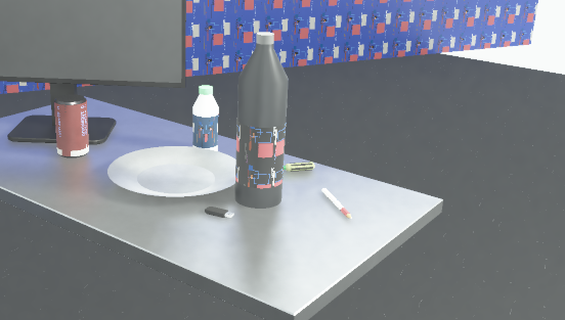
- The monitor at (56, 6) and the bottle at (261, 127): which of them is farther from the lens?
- The monitor.
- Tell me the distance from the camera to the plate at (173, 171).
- About 1.44 m.
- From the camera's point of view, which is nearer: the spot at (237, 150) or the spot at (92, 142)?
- The spot at (237, 150).
